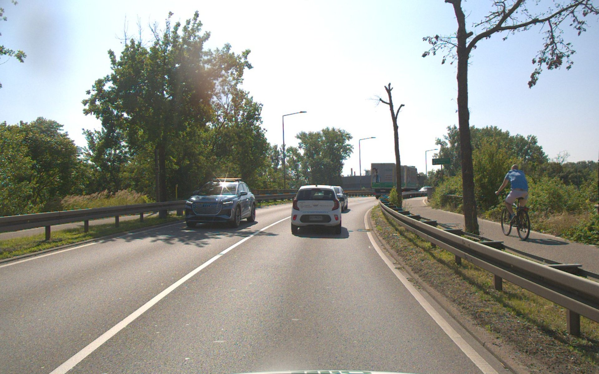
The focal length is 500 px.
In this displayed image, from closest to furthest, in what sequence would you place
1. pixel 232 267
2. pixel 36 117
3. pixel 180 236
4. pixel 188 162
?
pixel 232 267 < pixel 180 236 < pixel 36 117 < pixel 188 162

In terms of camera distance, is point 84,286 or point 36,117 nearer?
point 84,286

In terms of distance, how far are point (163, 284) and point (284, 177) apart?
1779 inches

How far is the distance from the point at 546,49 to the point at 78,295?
912cm

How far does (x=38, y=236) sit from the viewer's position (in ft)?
45.2

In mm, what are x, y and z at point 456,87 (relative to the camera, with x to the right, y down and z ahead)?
(3013, -1831, 9979)

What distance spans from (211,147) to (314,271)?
106 ft

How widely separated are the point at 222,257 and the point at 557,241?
750 centimetres

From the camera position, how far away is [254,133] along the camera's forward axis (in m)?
38.9

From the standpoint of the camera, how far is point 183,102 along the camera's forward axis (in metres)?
21.9

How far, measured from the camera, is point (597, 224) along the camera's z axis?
35.3 ft

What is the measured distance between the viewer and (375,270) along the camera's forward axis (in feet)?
30.2

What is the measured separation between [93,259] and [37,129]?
2168cm

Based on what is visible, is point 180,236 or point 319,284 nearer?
point 319,284

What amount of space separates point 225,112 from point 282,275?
32.2 metres

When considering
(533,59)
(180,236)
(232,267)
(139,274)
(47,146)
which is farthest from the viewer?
(47,146)

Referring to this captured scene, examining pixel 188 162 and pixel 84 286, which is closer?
pixel 84 286

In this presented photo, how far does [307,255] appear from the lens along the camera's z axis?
35.6 ft

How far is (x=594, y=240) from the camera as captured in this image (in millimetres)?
10550

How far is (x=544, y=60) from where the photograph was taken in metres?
10.1

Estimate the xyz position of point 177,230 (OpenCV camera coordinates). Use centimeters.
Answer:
(-413, 146, 1644)

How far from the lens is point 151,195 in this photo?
31.1 metres

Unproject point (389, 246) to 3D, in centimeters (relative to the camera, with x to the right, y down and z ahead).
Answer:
(204, 143, 1214)
